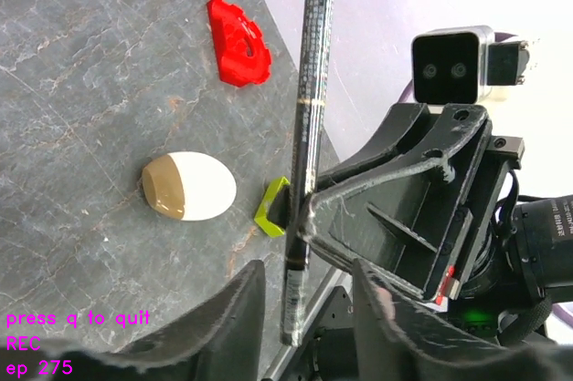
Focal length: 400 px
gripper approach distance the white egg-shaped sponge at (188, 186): 15.3 cm
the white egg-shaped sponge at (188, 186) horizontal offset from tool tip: 10.1 cm to the left
